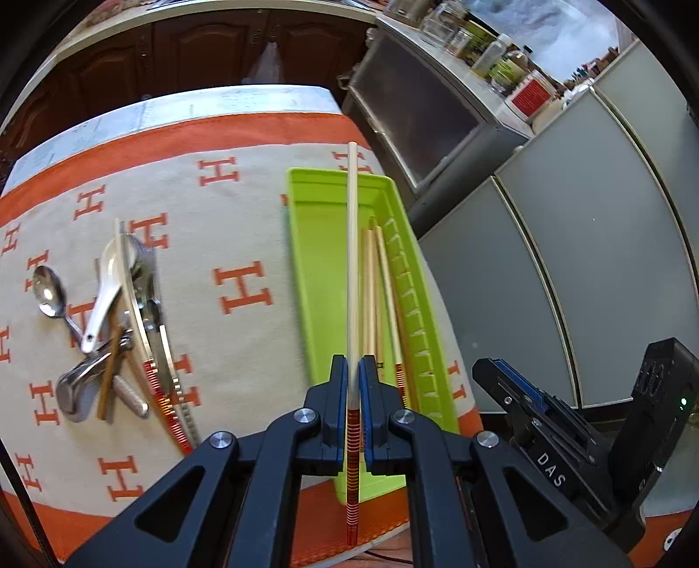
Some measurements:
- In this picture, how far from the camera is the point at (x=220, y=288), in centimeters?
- 22.3 centimeters
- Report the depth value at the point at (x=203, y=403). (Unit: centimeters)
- 18.7 centimeters
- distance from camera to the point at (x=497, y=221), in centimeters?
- 51.9 centimeters
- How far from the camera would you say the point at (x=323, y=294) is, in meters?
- 0.254 meters
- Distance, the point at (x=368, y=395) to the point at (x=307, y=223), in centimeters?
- 22.0 centimeters
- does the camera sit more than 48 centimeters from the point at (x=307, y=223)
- No
